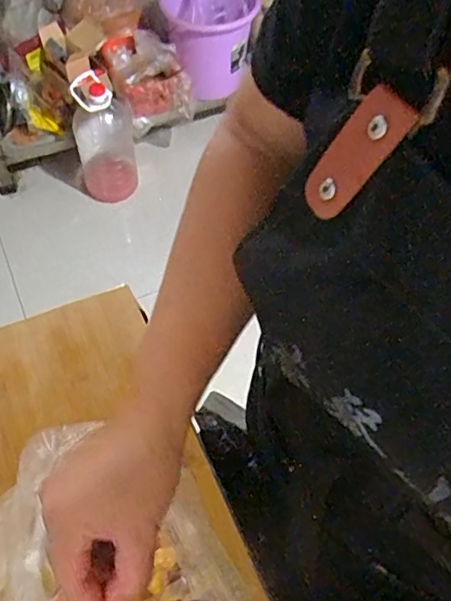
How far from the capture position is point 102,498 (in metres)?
0.307

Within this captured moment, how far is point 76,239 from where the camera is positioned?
60.82 inches

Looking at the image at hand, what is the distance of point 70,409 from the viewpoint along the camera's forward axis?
20.35 inches

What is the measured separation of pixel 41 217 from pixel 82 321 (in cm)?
107.4

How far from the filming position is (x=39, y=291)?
1.524m

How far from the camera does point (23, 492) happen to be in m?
0.368

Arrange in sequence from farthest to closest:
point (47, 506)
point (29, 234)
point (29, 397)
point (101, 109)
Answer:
point (29, 234)
point (101, 109)
point (29, 397)
point (47, 506)

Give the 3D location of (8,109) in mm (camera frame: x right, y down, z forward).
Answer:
(-559, -490, 1368)

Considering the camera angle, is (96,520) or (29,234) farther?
(29,234)

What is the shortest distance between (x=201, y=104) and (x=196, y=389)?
54.52 inches

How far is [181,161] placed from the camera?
166.9cm

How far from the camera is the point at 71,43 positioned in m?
1.430

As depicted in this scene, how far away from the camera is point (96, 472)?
0.309 m

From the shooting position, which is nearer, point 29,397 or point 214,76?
point 29,397

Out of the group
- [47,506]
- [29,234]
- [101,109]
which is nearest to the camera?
[47,506]

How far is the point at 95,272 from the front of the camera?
158.6cm

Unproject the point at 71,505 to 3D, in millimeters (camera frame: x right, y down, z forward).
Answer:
(-86, 114, 302)

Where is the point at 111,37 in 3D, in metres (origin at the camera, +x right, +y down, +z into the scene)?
(-0.322, -0.744, 1.512)

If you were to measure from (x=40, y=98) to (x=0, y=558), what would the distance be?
51.58 inches

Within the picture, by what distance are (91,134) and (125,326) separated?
999 mm

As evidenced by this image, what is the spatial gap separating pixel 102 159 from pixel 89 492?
1354mm

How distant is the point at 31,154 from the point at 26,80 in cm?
19.0

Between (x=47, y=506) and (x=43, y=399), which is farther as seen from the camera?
(x=43, y=399)
